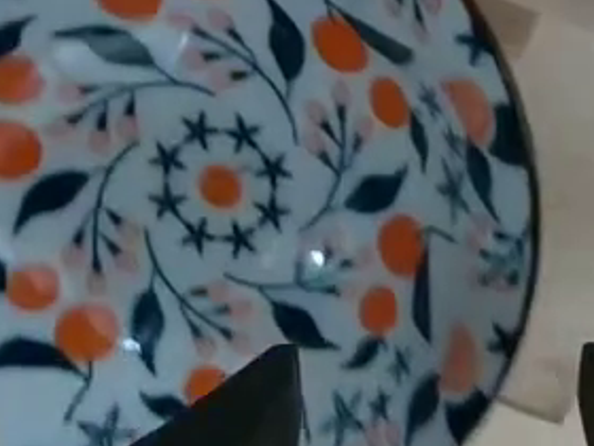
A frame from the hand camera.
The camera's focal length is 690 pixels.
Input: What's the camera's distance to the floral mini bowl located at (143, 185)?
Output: 155 mm
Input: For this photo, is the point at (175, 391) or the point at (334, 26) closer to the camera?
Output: the point at (334, 26)
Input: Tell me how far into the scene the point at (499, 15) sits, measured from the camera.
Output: 144 mm
